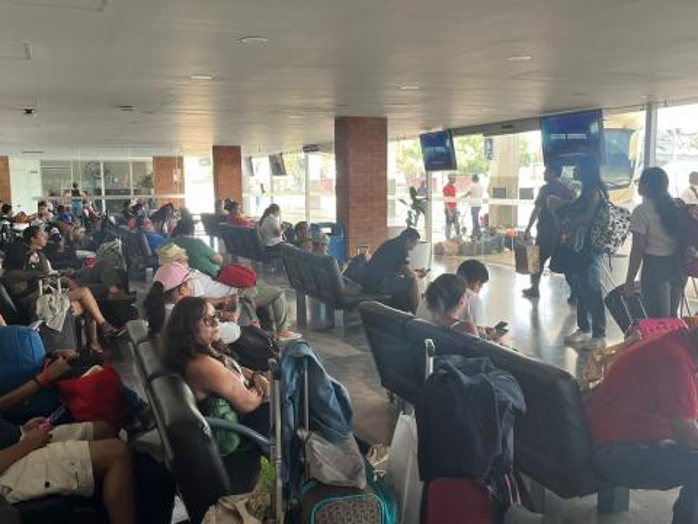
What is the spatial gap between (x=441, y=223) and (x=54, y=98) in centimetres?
980

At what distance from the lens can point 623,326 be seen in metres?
5.99

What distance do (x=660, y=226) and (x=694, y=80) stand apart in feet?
9.50

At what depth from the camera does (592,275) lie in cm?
711

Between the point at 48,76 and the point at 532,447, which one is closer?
the point at 532,447

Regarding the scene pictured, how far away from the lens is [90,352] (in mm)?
5957

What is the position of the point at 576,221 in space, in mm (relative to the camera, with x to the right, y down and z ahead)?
(2241, -394, 7030)

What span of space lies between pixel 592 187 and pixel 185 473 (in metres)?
5.57

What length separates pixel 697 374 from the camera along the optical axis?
3082 mm

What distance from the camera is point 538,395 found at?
123 inches

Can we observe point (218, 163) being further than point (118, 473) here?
Yes

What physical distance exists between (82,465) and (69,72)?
522 cm

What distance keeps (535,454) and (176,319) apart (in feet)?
5.92

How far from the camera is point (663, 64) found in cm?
678

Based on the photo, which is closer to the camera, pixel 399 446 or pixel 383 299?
pixel 399 446

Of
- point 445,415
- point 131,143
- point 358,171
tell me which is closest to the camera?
point 445,415

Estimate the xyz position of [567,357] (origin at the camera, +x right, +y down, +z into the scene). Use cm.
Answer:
(206, 89, 670)

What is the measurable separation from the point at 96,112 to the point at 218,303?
7.02 metres

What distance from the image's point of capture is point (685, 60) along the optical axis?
21.4 ft

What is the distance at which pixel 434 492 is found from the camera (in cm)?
279

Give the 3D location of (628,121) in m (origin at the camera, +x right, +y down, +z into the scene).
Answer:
(4.54, -2.28, 11.58)

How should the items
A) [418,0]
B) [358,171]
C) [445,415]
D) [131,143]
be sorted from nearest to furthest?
[445,415], [418,0], [358,171], [131,143]

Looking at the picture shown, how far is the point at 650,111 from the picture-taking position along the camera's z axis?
10386mm
